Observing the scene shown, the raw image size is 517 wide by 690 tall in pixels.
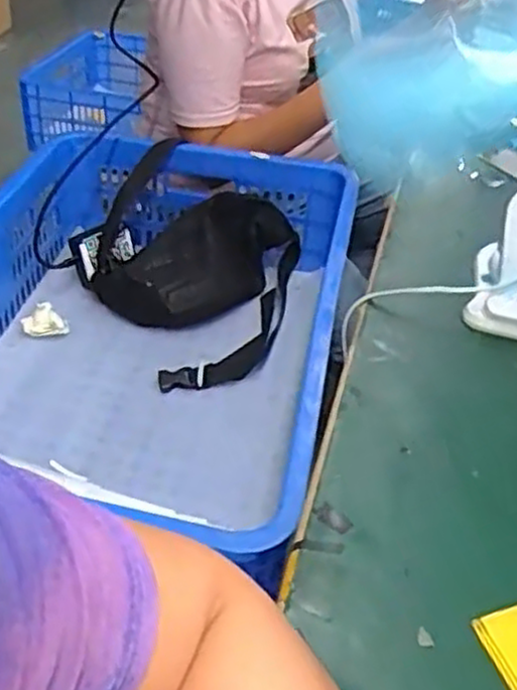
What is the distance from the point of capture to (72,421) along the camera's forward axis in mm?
800

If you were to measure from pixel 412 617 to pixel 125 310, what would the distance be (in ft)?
1.946

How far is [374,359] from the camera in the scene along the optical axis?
23.98 inches

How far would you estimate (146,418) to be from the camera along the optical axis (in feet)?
2.674

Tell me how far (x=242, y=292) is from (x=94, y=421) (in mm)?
280

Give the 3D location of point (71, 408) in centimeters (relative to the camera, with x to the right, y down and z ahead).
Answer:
(-20.5, 6.9, 81.7)

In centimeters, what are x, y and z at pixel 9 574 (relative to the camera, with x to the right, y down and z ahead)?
(-8.0, 7.4, 24.4)

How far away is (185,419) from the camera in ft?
2.692

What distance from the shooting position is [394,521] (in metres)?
0.499

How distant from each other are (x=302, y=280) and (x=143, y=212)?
0.792ft

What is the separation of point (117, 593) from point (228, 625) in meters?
0.071

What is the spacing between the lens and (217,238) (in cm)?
97.8

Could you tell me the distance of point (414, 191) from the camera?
874 millimetres

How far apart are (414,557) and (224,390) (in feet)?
1.355

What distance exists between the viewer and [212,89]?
105.4 cm

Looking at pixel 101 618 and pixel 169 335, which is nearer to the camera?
pixel 101 618

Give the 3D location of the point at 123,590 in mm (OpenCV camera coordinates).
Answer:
(-54, 97, 304)

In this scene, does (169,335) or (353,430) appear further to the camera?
(169,335)

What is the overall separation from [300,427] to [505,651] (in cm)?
21.3

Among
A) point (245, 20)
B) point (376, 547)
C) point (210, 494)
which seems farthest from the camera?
point (245, 20)

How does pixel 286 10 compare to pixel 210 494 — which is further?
pixel 286 10

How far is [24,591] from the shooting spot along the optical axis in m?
0.249

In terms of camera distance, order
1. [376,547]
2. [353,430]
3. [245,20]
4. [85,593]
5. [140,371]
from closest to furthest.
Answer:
[85,593] → [376,547] → [353,430] → [140,371] → [245,20]
